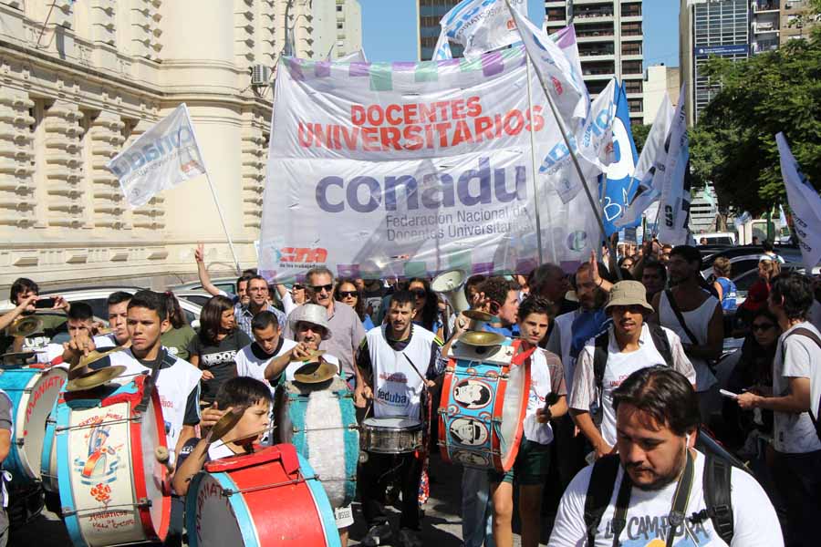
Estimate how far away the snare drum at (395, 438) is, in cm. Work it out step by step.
Endpoints: (359, 435), (423, 435)
Real span ≈ 38.5 cm
Apparent span = 423 - 359 = 64 px
Focal length ≈ 960 px
Distance from the camera = focal length * real span / apparent span = 960 * 38.5 / 64 = 577.5 cm
